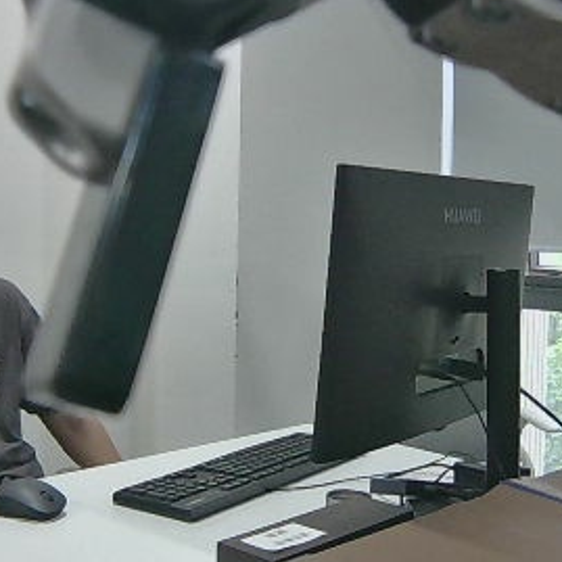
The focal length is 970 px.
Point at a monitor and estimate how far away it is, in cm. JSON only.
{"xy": [420, 318], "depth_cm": 115.2}
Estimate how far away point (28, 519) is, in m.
1.225
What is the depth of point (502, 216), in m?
1.323
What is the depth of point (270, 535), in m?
0.990
